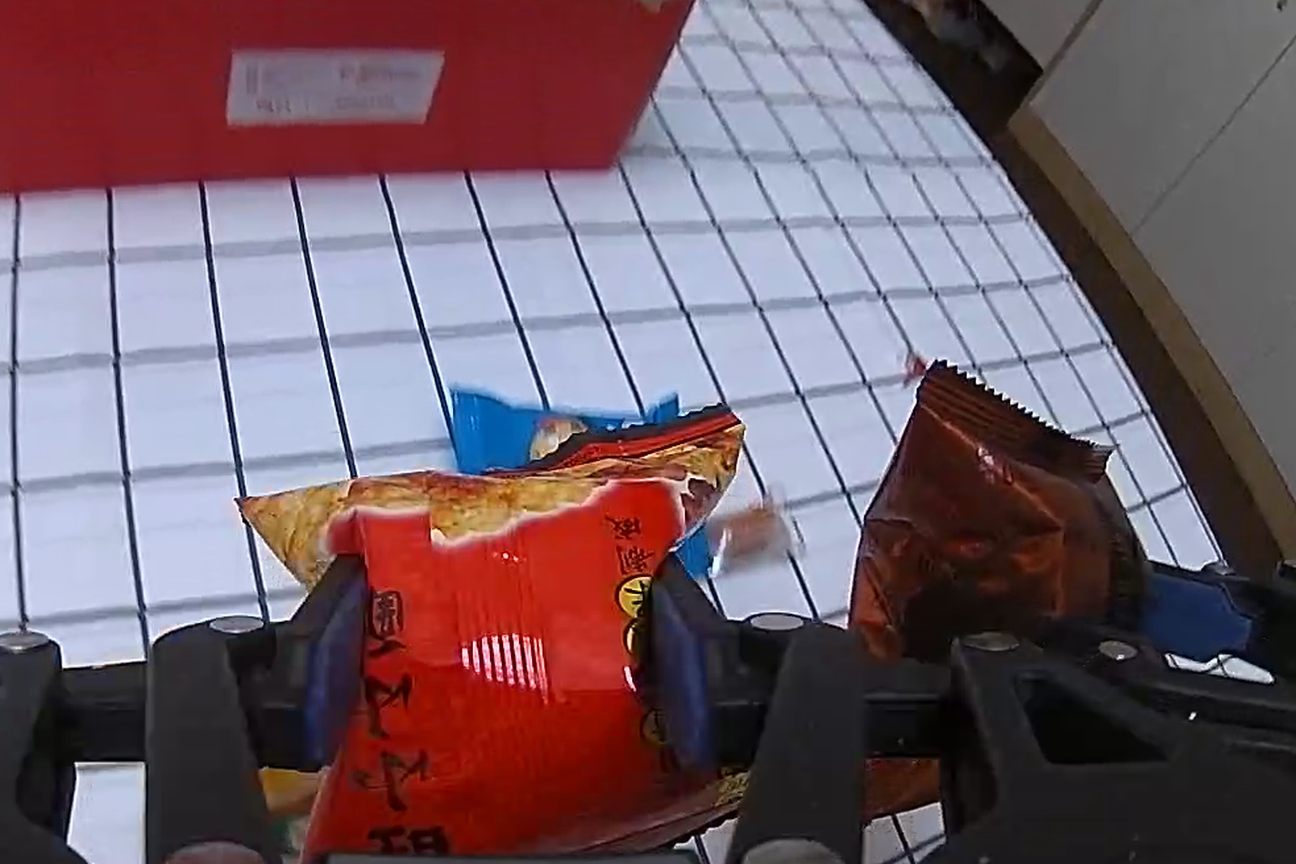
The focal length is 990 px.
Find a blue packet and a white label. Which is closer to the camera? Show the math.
Blue packet: pixel (490, 436), depth: about 30.8 cm
White label: pixel (307, 84), depth: about 34.4 cm
Depths: 30.8 < 34.4
Closer to the camera: blue packet
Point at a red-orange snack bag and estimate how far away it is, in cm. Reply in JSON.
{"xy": [995, 519], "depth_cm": 16.2}
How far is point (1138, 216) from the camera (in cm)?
174.1
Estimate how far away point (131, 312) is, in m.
0.334
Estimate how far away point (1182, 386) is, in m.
1.655
